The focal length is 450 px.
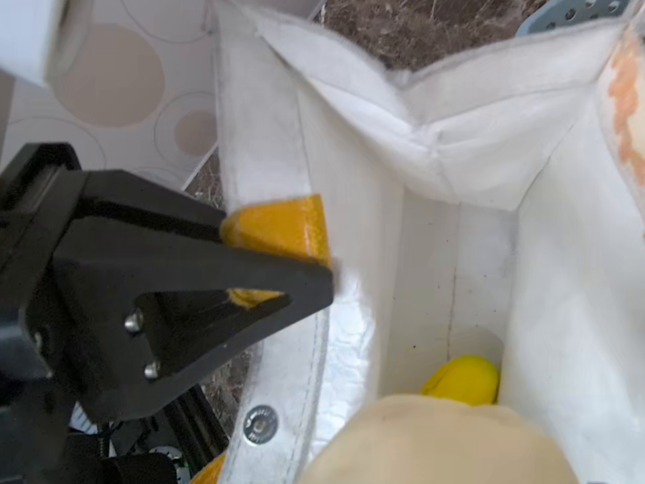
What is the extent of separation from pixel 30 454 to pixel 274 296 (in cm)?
7.7

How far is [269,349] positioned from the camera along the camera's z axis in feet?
0.62

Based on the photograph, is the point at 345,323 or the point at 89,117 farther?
the point at 89,117

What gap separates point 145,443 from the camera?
486 millimetres

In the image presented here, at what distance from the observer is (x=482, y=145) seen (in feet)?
0.59

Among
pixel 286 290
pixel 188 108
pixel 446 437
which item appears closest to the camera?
pixel 446 437

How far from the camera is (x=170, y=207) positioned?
0.551 ft

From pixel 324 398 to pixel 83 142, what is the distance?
0.49 m

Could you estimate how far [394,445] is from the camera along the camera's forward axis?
7.6 centimetres

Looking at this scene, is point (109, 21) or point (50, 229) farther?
point (109, 21)

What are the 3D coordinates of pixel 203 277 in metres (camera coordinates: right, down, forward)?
(-0.035, 0.011, 0.155)

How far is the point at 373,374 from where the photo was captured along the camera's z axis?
0.18 metres

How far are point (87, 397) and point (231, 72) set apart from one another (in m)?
0.11

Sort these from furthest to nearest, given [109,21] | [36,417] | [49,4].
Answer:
[109,21] → [36,417] → [49,4]

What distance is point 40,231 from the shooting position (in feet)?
0.48

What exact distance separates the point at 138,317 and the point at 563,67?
0.502ft

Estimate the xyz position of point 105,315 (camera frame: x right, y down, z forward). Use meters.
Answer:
(-0.061, 0.021, 0.152)

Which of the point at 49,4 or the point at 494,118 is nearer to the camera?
the point at 49,4

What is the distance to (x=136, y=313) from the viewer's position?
0.15 m

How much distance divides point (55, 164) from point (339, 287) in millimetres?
108

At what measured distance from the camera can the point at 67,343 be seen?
6.06 inches

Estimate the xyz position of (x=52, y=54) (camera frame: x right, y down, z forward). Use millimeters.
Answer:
(-58, -39, 120)
